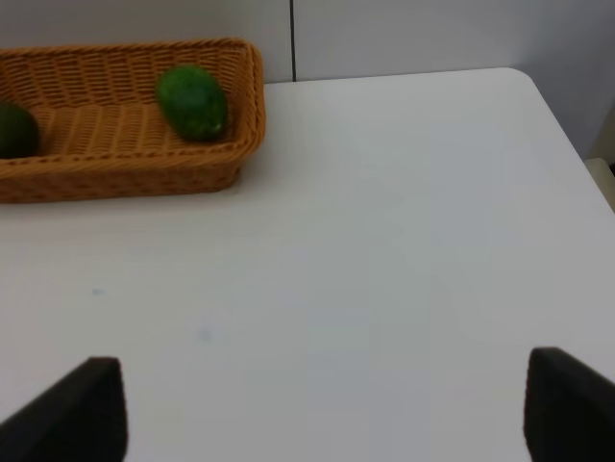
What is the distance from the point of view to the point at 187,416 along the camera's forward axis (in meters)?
0.39

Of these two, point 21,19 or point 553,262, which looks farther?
point 21,19

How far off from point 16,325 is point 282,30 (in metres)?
0.40

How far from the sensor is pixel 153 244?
504mm

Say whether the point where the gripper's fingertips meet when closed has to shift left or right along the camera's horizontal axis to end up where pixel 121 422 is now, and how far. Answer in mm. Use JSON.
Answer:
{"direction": "left", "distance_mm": 42}

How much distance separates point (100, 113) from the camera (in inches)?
24.67

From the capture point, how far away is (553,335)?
43.2cm

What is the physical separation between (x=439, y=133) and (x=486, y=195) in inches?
4.01

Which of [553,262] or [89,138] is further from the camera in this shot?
[89,138]

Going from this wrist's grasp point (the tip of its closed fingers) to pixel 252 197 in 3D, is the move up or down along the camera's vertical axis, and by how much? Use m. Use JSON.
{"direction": "up", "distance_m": 0.066}

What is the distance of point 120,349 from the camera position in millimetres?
430

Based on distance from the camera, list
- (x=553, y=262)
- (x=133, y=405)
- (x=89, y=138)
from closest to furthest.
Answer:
1. (x=133, y=405)
2. (x=553, y=262)
3. (x=89, y=138)

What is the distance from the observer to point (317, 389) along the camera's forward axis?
404mm

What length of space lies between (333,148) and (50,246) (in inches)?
11.13

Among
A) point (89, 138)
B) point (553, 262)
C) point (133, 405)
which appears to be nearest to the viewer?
point (133, 405)

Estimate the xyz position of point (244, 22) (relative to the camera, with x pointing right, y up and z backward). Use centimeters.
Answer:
(-6.7, 23.1, -63.3)

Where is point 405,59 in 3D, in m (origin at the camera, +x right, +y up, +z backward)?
(0.115, 0.205, -0.677)

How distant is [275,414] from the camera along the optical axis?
0.39 meters

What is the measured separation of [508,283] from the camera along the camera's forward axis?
467 millimetres

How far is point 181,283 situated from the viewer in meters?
0.47

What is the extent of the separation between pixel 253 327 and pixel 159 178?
17.1 cm

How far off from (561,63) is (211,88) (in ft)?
1.38

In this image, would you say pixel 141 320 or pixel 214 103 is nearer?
pixel 141 320

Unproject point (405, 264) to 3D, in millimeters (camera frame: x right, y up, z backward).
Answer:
(82, -24, -482)

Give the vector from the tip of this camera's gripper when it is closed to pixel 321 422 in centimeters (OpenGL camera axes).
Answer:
(0.5, -9.3, -26.7)

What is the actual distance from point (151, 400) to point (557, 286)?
0.32 meters

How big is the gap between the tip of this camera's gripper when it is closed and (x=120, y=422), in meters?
0.04
